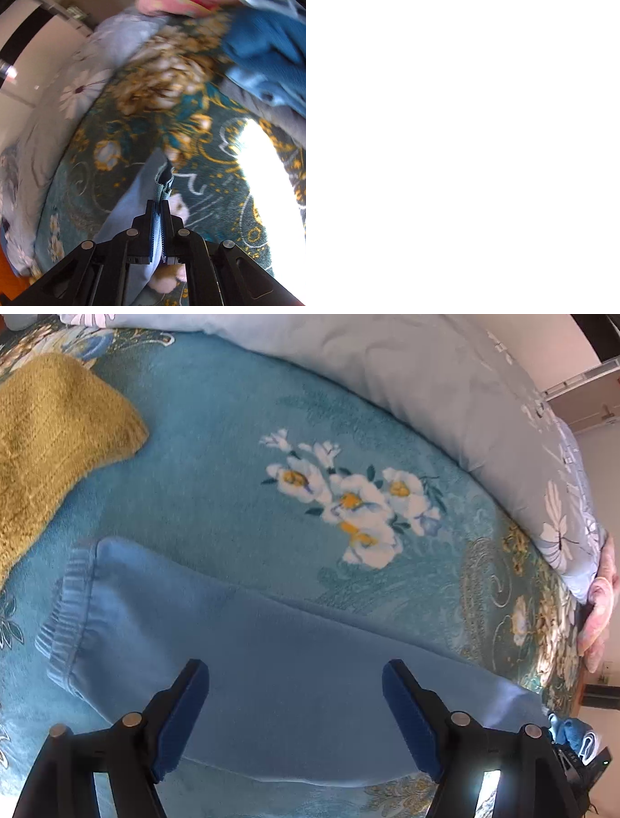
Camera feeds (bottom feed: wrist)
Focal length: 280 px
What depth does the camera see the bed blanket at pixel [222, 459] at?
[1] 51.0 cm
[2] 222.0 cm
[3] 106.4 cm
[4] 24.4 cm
[4]
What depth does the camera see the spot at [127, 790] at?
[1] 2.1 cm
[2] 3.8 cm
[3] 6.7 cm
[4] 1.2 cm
[2]
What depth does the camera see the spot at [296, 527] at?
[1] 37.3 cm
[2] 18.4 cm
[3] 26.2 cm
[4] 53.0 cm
[3]
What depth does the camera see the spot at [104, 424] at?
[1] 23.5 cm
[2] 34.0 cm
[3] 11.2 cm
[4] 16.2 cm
[4]
